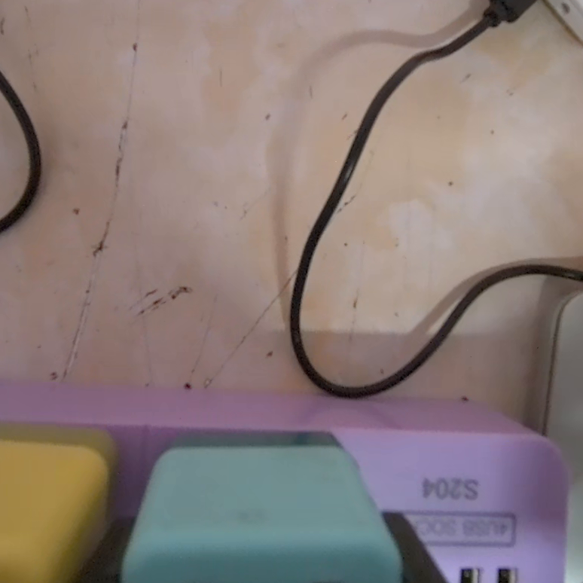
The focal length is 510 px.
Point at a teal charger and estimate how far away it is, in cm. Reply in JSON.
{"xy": [260, 523], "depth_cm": 7.8}
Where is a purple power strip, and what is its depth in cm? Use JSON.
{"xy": [456, 466], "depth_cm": 12.0}
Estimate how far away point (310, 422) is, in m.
0.125
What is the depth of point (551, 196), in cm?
15.7
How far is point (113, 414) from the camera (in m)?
0.121
